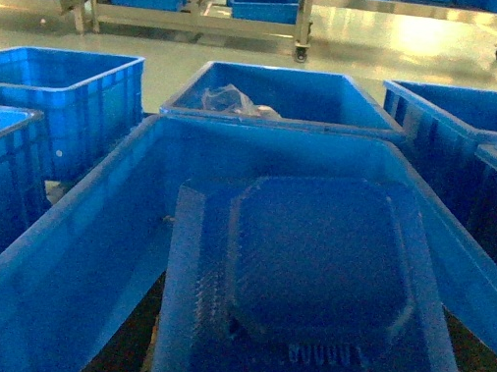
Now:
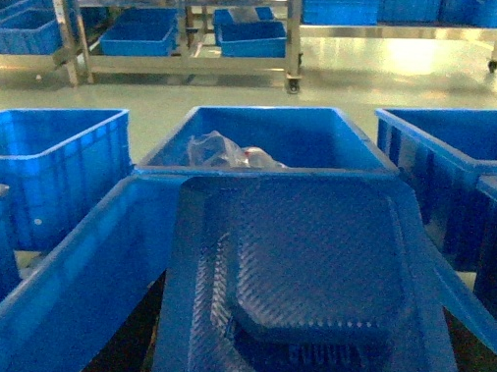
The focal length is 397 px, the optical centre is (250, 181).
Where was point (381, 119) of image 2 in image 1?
[389, 89]
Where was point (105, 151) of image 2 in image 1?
[121, 95]
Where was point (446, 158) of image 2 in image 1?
[449, 126]
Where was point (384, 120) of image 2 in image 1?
[392, 90]
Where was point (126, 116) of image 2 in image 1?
[141, 64]
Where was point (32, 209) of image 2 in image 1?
[55, 141]
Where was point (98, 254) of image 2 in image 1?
[131, 177]
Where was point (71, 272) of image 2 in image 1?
[112, 186]
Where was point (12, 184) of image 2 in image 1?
[38, 114]
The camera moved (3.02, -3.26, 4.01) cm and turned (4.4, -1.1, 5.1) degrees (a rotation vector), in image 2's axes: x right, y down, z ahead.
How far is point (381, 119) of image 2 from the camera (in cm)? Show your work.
Same point in image 1: (389, 89)
Lens distortion: small
Without the rotation = (389, 89) rotated by (-4.4, 1.1, -5.1) degrees = (388, 108)
Shift in y = 108 - 119 = -11 px
Pixels from centre = 108 - 181 = -73 px
Depth = (focal length × move down - pixels from centre × move ahead) / shift = (397 × (-3.26) - (-73) × 4.01) / (-11) = (-1294.22 - (-292.73)) / (-11) = -1001.49 / (-11) = 91.0 cm
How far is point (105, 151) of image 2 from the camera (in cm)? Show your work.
Same point in image 1: (121, 95)
Lens distortion: small
Without the rotation = (121, 95) rotated by (-4.4, 1.1, -5.1) degrees = (125, 138)
Shift in x = 125 - 105 = 20 px
Pixels from centre = 125 - 250 = -125 px
Depth = (focal length × move right - pixels from centre × move ahead) / shift = (397 × 3.02 - (-125) × 4.01) / 20 = (1198.94 - (-501.25)) / 20 = 1700.19 / 20 = 85.0 cm
